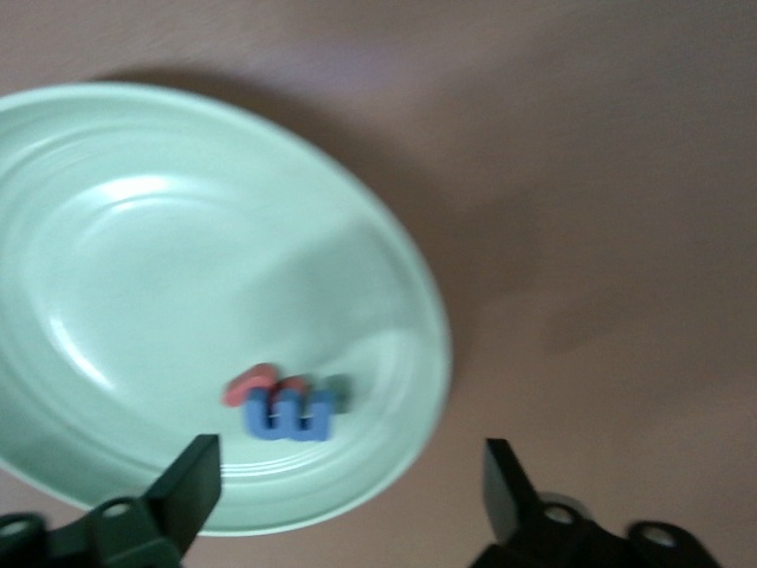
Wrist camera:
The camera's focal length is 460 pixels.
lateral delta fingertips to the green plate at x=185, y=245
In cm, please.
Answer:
6.2 to the left
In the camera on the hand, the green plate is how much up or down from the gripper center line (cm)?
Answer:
7.8 up
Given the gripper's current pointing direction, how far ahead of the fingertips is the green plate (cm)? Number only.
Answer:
1.0
